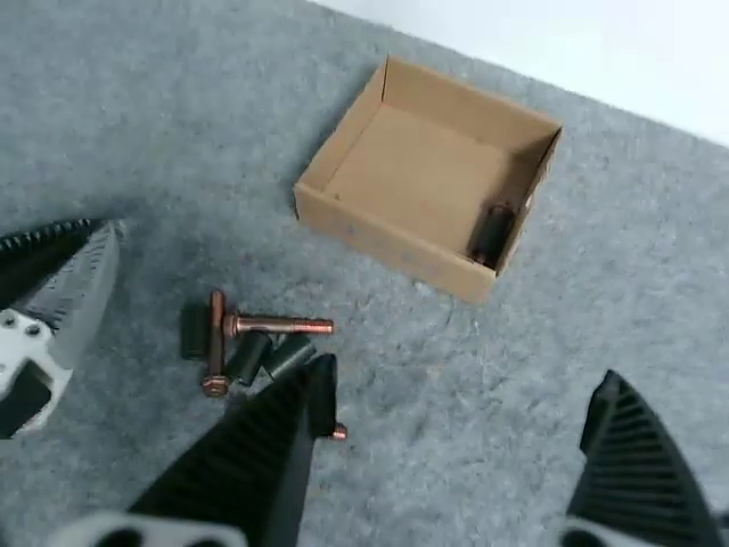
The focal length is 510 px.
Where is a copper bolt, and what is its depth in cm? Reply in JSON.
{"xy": [236, 324], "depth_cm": 35.0}
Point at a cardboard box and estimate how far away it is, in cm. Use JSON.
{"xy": [426, 150], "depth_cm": 43.5}
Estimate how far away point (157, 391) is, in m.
0.337
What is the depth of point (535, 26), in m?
0.442
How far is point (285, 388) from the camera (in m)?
0.110
